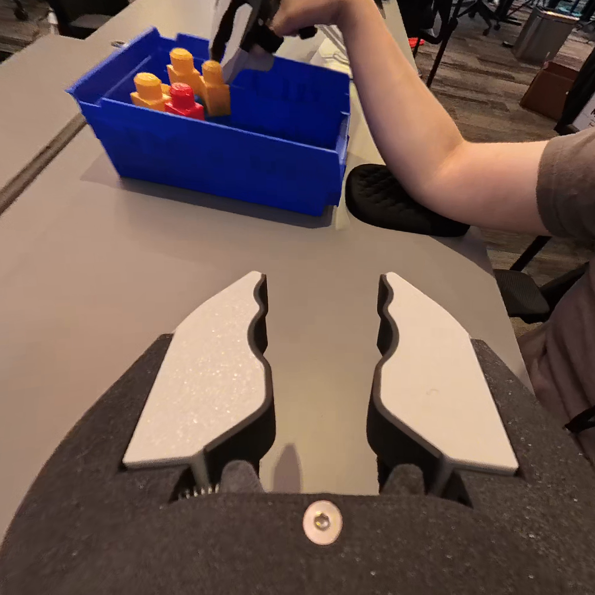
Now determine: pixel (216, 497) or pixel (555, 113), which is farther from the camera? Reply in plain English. Farther: pixel (555, 113)
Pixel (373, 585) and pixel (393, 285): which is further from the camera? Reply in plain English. Pixel (393, 285) is further away.
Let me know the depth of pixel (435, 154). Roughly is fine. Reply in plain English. About 39 cm from the camera.
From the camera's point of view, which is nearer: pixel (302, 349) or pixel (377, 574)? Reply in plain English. Looks like pixel (377, 574).
